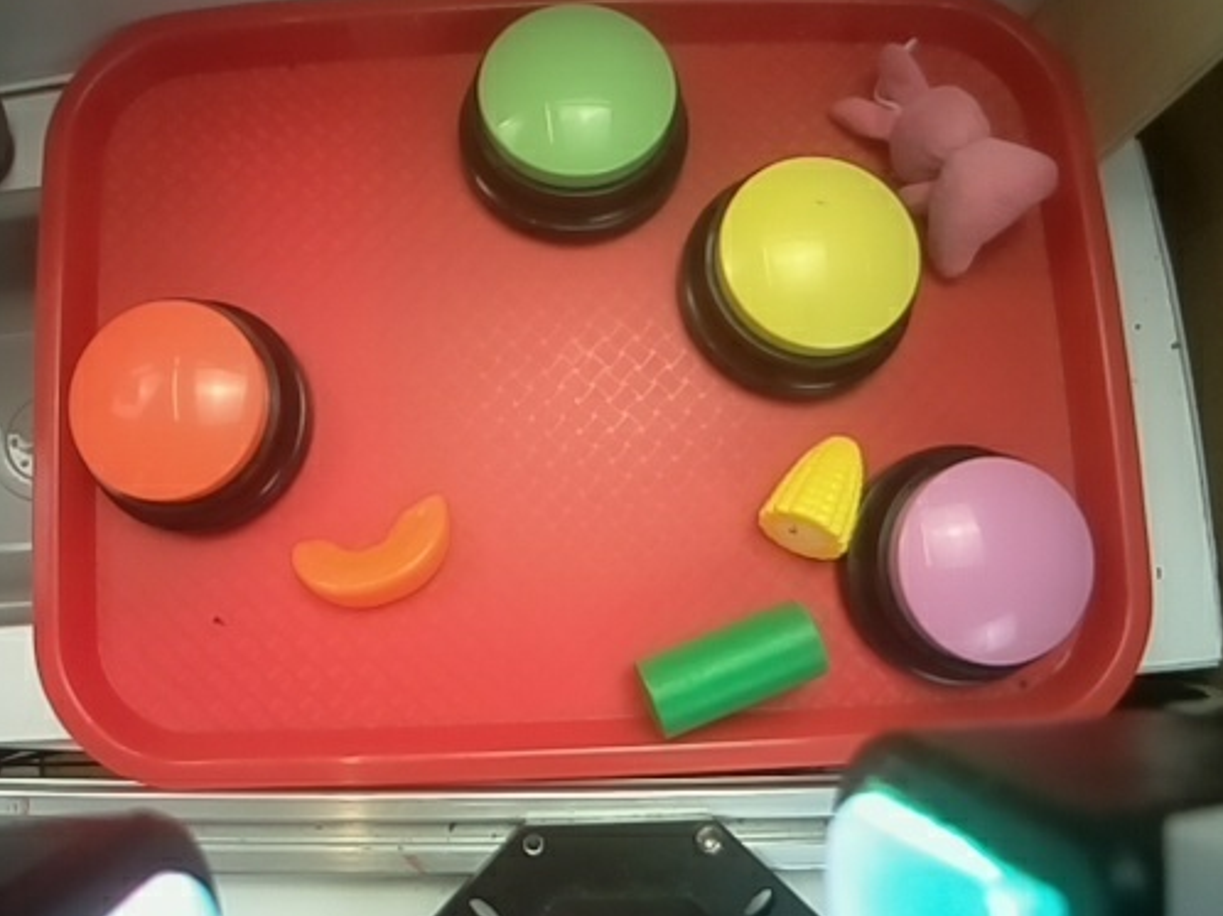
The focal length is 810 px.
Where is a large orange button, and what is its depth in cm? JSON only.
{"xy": [168, 403], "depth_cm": 26.9}
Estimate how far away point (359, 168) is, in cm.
30.7
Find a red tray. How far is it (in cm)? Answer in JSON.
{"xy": [256, 158], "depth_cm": 30.7}
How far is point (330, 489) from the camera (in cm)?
30.2
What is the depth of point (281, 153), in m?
0.31
